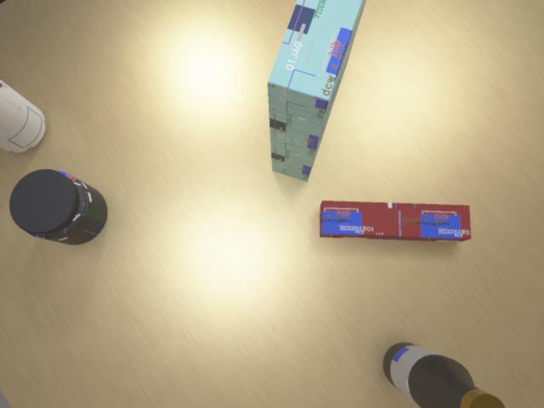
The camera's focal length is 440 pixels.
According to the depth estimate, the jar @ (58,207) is 0.52 m from the camera.
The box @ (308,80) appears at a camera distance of 0.36 m.
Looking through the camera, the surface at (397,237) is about 0.58 m away.
